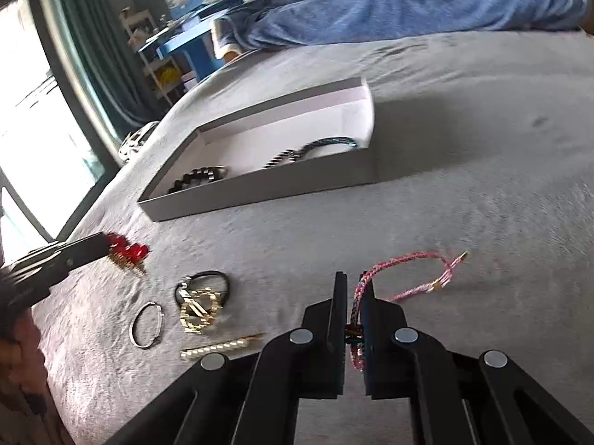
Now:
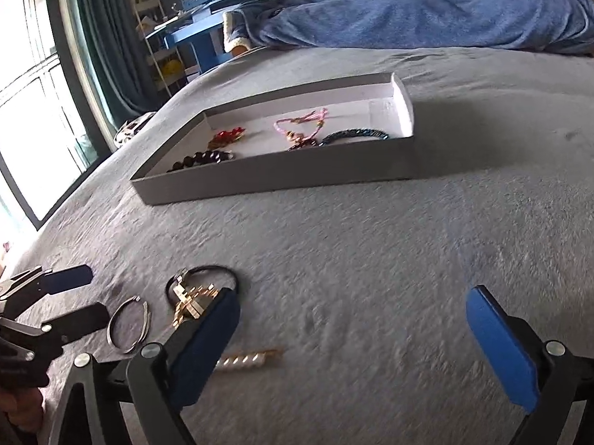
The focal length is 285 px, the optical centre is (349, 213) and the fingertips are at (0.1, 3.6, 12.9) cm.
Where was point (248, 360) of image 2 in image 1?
[235, 344]
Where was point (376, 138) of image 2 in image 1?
[343, 146]
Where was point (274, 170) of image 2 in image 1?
[257, 184]
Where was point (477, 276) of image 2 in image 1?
[415, 270]
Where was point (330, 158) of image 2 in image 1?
[303, 171]
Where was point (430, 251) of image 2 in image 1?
[378, 249]
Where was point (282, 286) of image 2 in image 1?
[262, 285]
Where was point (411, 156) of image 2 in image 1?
[372, 161]
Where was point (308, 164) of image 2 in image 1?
[284, 177]
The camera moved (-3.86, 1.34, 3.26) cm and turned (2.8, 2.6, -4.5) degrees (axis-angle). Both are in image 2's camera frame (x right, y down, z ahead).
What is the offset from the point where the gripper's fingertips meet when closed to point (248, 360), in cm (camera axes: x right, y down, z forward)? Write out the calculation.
Same point in image 1: (235, 344)
Lens distortion: too large to triangulate
Depth ≈ 12.4 cm
Right of the camera ≈ -5.2 cm
Down from the camera ≈ 7.5 cm
From the fingertips = (right, down, depth) − fingertips = (-5.2, 7.5, 12.4) − (0.1, 3.6, 12.9) = (-5.3, 3.9, -0.5) cm
Between the fingers? no
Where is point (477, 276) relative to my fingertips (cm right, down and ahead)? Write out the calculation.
Same point in image 1: (415, 270)
Lens distortion: too large to triangulate
Depth ≈ 14.4 cm
Right of the camera ≈ 7.1 cm
Down from the camera ≈ 3.5 cm
From the fingertips = (right, down, depth) − fingertips = (7.1, 3.5, 14.4) − (0.1, 3.6, 12.9) = (7.0, -0.1, 1.5) cm
Between the fingers? no
